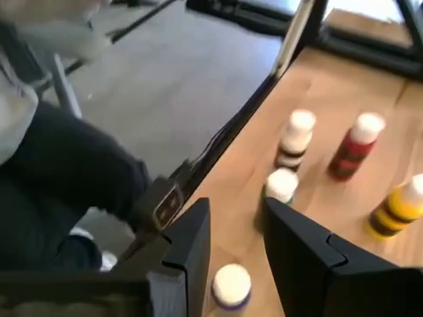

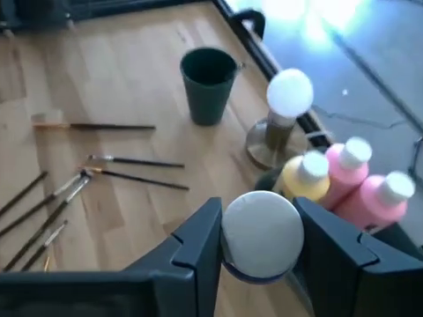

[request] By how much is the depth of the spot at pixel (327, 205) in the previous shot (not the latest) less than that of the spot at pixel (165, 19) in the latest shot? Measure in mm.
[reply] 265 mm.
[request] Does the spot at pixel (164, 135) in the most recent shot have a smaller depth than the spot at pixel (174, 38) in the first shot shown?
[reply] Yes.
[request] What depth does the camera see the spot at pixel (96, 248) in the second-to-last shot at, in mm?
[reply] 735 mm.
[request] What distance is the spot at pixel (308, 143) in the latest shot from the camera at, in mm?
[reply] 465 mm.
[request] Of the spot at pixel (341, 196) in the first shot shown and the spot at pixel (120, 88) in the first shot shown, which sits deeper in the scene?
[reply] The spot at pixel (120, 88) in the first shot shown.
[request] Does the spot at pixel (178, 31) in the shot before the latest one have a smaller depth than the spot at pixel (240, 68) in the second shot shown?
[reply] No.
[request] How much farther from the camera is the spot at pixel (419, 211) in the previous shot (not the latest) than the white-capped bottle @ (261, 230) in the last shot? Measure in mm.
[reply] 181 mm.
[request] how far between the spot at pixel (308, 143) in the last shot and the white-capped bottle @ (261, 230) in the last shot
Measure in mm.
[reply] 408 mm.
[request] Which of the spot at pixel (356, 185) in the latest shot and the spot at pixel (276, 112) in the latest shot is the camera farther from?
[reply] The spot at pixel (276, 112) in the latest shot.
